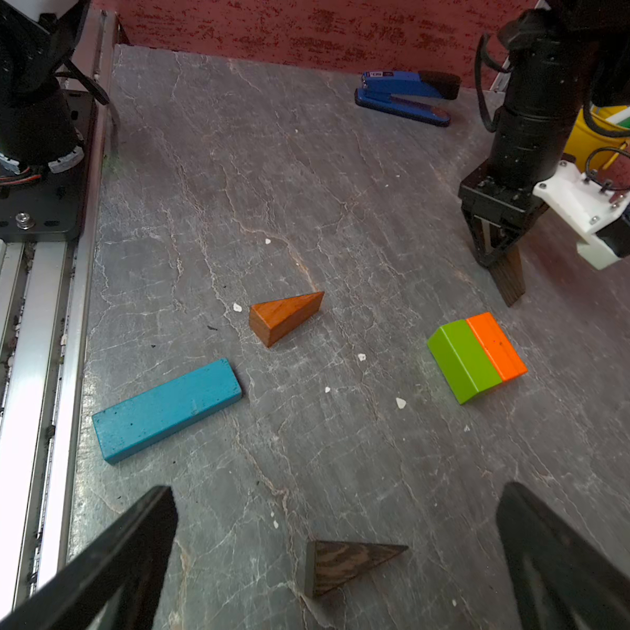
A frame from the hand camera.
In the left-right direction, how far is the orange block at 507,361 from the fingers?
Answer:
right: 15.0 centimetres
how far the green block at 469,370 from gripper fingers
Answer:
22.9 centimetres
What's the along-axis gap between the gripper tips and the orange block at 507,361?
Answer:
19.4 centimetres
